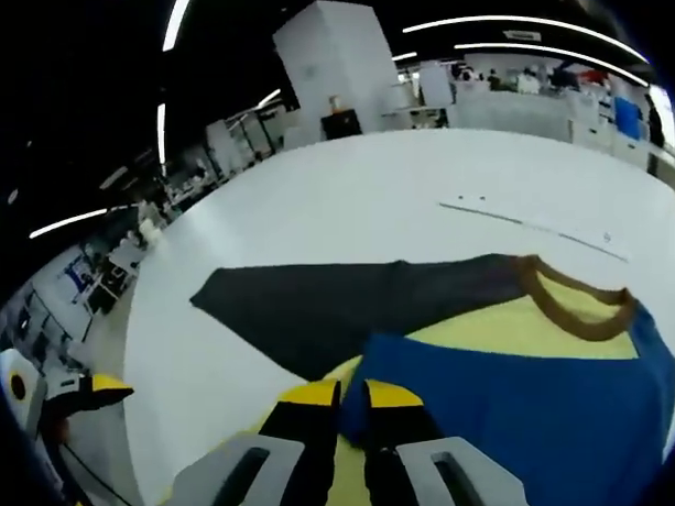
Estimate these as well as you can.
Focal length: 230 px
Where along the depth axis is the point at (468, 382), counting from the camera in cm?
11.6 cm
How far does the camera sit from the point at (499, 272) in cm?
17.6 cm
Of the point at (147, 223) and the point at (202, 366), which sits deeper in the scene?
the point at (147, 223)
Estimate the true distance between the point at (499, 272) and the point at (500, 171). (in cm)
28.9 cm
